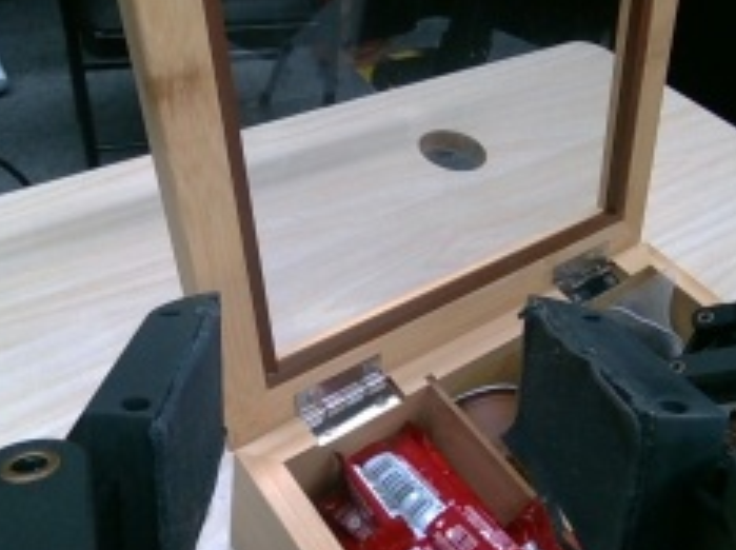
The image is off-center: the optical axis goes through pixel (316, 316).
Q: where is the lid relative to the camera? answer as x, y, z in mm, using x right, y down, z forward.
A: [20, -34, 241]
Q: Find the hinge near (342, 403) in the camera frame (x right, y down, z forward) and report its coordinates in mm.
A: [10, 31, 250]
